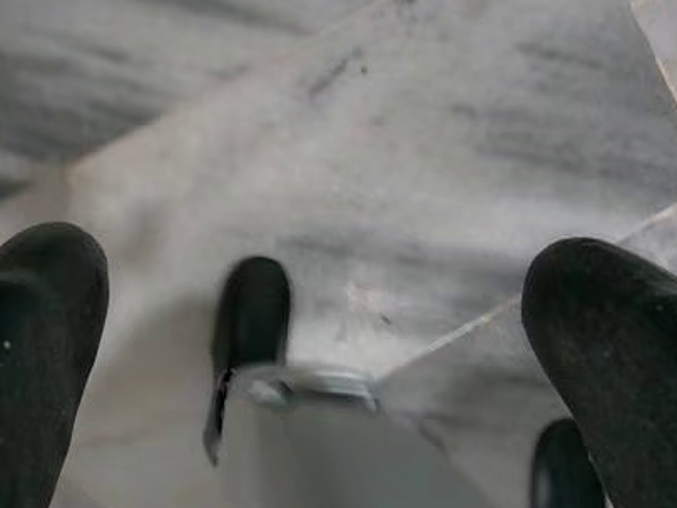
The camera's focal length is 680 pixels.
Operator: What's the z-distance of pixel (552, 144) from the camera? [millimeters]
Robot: 674 mm
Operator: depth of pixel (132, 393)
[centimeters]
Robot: 62.4 cm
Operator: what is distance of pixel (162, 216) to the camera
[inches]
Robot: 24.5 in
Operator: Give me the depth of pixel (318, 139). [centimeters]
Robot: 64.1 cm
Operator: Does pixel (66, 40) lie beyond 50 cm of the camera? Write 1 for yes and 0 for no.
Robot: 1
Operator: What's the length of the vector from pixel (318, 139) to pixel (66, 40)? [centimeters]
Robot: 25.9 cm
